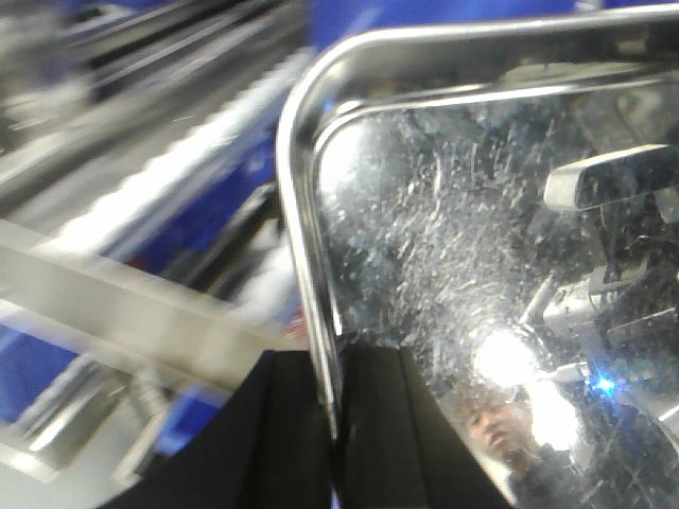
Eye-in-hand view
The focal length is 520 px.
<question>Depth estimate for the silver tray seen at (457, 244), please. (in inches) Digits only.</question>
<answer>6</answer>
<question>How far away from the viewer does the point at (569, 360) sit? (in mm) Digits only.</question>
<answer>145</answer>
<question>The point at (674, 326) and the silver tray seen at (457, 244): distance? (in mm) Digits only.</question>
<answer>62</answer>
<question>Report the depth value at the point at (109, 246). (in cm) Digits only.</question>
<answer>40</answer>
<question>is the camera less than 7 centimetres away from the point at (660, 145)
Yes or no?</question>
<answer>No.</answer>
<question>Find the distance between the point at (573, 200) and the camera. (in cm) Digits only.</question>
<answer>16</answer>
